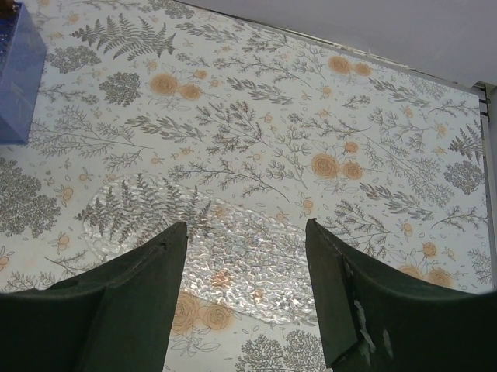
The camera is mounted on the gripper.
How far left or right of the fingertips is the blue compartment box seen at 23,49? A rough figure will do. Don't use digits. Answer: twenty-eight centimetres to the left
How far should I advance the hand so its fingertips are level with the blue compartment box seen at 23,49? A rough figure will do. Don't use digits. Answer: thirty centimetres
